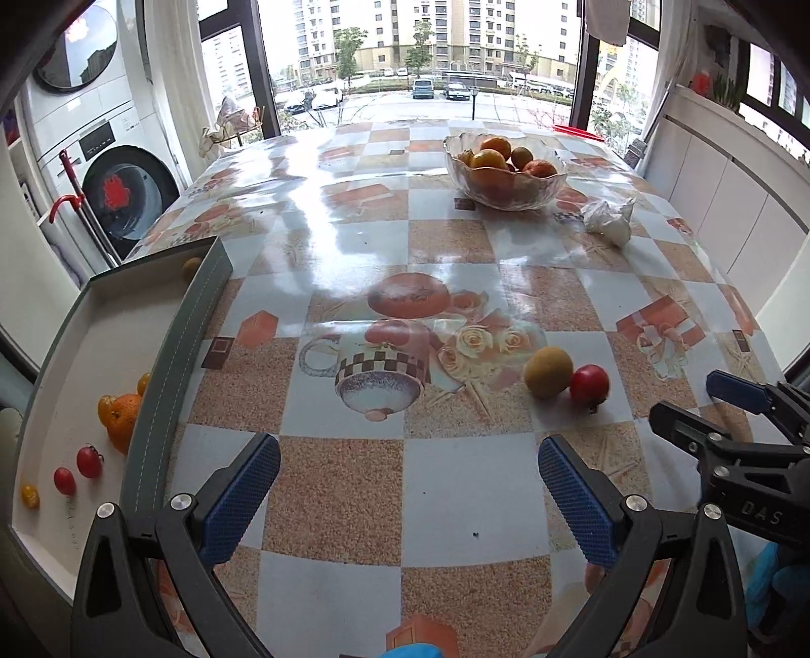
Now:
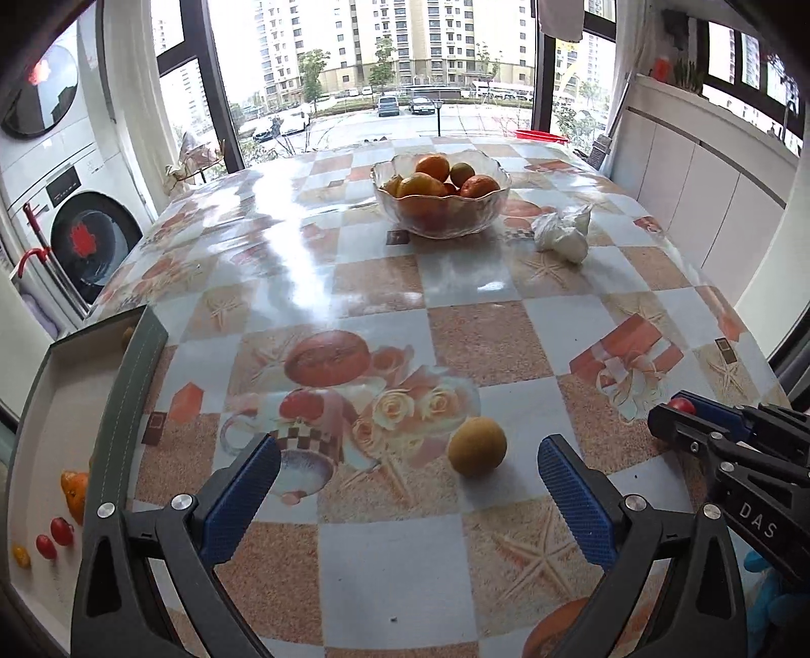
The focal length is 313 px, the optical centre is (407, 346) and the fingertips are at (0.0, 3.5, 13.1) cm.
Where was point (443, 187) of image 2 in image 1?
[507, 166]
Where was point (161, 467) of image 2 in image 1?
[225, 390]
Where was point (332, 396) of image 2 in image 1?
[418, 326]
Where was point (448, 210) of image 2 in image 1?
[515, 185]
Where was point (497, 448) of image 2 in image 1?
[569, 373]
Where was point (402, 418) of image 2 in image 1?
[483, 349]
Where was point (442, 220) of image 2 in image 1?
[509, 193]
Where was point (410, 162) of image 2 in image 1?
[474, 140]
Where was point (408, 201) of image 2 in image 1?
[481, 172]
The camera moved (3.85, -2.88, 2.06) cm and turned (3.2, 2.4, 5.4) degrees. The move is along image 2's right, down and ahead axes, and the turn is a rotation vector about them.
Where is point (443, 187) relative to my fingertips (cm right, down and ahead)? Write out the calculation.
In image 1: (507, 166)
Lens distortion: too large to triangulate
Depth ≈ 24.1 cm
Right of the camera ≈ 3.0 cm
Down from the camera ≈ -13.5 cm
From the fingertips = (right, down, depth) - fingertips = (3.0, -13.5, 24.1) - (0.0, 3.5, 13.1) = (3.0, -17.0, 11.0) cm
Would the fingertips close on that exact spot? no
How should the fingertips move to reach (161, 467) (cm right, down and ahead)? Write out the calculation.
In image 1: (225, 390)
Lens distortion: too large to triangulate
Depth ≈ 13.8 cm
Right of the camera ≈ -15.3 cm
Down from the camera ≈ 7.6 cm
From the fingertips = (right, down, depth) - fingertips = (-15.3, 7.6, 13.8) - (0.0, 3.5, 13.1) = (-15.3, 4.1, 0.7) cm
Would the fingertips close on that exact spot? no
